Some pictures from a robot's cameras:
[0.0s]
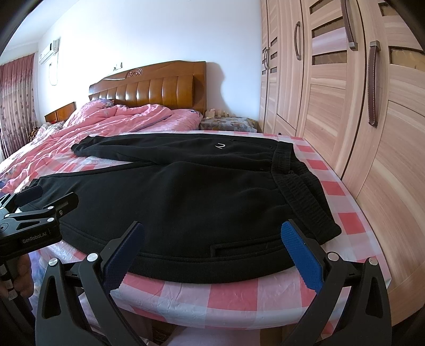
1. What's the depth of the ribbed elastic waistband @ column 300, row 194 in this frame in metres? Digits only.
0.255
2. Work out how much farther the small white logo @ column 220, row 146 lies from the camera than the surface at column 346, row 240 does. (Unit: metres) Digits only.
0.272
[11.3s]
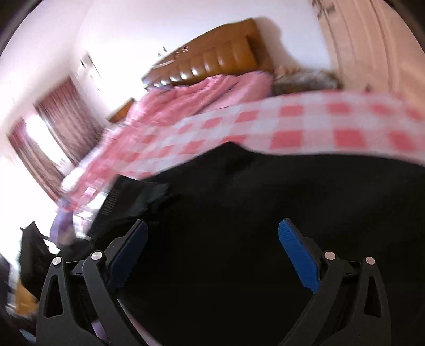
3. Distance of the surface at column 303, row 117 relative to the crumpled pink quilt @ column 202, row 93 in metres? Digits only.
0.954
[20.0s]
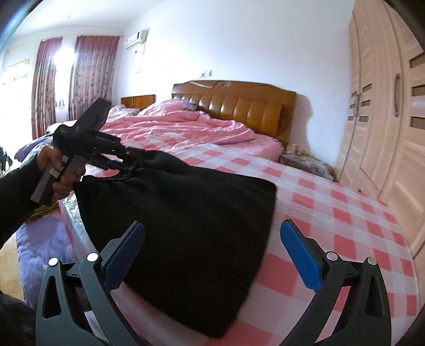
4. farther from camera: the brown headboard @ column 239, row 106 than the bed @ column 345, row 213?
yes
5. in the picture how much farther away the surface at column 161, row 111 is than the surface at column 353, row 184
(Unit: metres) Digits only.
0.814
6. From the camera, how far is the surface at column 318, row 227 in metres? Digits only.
0.265
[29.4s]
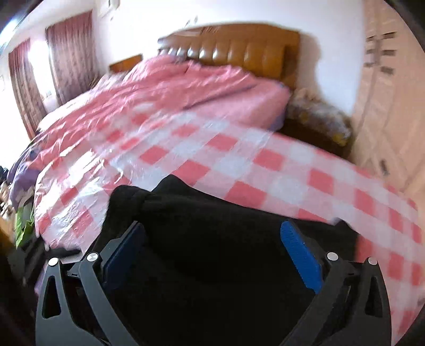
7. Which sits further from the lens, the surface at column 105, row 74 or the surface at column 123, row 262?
surface at column 105, row 74
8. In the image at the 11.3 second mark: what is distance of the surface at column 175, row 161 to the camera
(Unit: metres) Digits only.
0.319
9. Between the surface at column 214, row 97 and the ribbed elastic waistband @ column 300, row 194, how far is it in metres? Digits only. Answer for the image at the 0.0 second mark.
1.760
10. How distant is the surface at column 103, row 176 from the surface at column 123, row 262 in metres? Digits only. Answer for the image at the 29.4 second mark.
0.319
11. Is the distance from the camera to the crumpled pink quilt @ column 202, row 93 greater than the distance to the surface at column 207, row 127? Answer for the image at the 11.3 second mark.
yes
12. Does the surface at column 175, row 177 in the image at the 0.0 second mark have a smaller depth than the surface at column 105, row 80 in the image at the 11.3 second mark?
yes
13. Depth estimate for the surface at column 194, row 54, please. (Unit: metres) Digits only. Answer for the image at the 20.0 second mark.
1.966
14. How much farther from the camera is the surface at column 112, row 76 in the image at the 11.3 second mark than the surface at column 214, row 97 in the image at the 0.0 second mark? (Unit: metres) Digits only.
0.471
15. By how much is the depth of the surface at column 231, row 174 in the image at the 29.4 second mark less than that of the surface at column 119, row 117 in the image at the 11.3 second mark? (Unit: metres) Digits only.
2.725
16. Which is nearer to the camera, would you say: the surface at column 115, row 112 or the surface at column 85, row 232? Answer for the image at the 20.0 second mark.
surface at column 85, row 232
